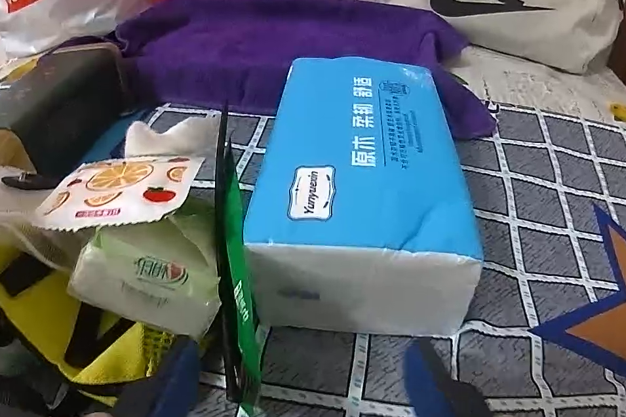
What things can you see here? A large blue and white pack, a small Vinda tissue pack, a packet with fruit pictures, a green and black packet, a purple cloth and something yellow and black, all on a grey checked fabric.
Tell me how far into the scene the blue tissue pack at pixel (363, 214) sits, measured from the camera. 140 mm
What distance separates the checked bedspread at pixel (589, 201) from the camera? 223 mm
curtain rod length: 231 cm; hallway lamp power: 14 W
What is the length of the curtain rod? 231 cm
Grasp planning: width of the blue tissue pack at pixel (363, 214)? 84 mm
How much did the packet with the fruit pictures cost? Can't tell from the photo.
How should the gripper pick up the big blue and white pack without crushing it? Grip it gently across its narrower sides, since its soft wrapping can dent or tear.
